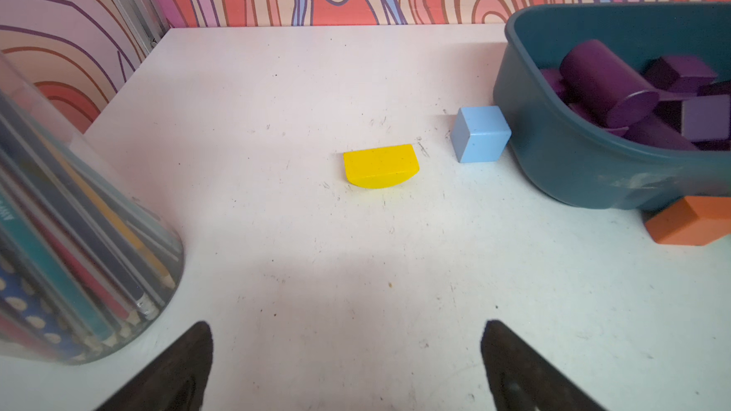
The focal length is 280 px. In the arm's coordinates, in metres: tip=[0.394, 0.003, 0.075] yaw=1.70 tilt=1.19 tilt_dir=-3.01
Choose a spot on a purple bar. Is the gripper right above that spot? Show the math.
Purple bar: at (620, 97)
Where the gripper would land: (347, 371)
Gap right in the picture ~ 0.175 m
Gap up in the picture ~ 0.129 m
Picture right, in the arm's axes = (cos(yaw), sin(yaw)) = (cos(1.70), sin(1.70)) = (-0.129, 0.992)
Picture up, in the arm's axes = (-sin(yaw), cos(yaw)) = (-0.992, -0.129)
Move = gap right * picture right + gap up * picture up = 0.175 * (-0.129, 0.992) + 0.129 * (-0.992, -0.129) = (-0.151, 0.157) m
Target = tip + move = (0.394, 0.003) + (-0.151, 0.157) = (0.243, 0.160) m
Distance to move = sqrt((-0.151)**2 + 0.157**2) = 0.218 m
Lined up (within 0.02 m)? 0.218 >= 0.02, so no
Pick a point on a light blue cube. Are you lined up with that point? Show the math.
Light blue cube: at (482, 132)
Where the gripper would land: (347, 371)
Gap right in the picture ~ 0.096 m
Gap up in the picture ~ 0.129 m
Picture right, in the arm's axes = (cos(yaw), sin(yaw)) = (cos(1.70), sin(1.70)) = (-0.129, 0.992)
Picture up, in the arm's axes = (-sin(yaw), cos(yaw)) = (-0.992, -0.129)
Move = gap right * picture right + gap up * picture up = 0.096 * (-0.129, 0.992) + 0.129 * (-0.992, -0.129) = (-0.140, 0.079) m
Target = tip + move = (0.394, 0.003) + (-0.140, 0.079) = (0.254, 0.082) m
Distance to move = sqrt((-0.140)**2 + 0.079**2) = 0.161 m
Lined up (within 0.02 m)? 0.161 >= 0.02, so no
